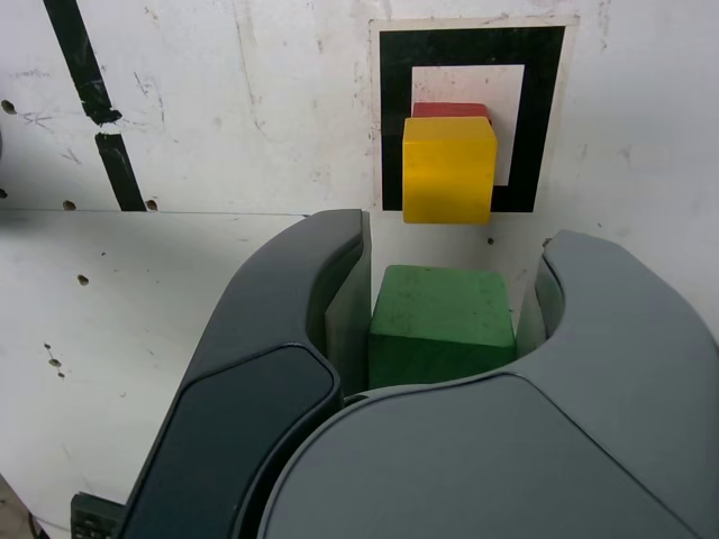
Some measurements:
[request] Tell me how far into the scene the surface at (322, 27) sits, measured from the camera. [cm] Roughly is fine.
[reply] It's about 24 cm away.
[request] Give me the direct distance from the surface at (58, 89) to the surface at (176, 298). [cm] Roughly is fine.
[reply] About 16 cm apart.
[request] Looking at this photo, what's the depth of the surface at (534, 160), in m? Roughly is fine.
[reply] Looks like 0.26 m.
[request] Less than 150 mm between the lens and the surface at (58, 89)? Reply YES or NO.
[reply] NO
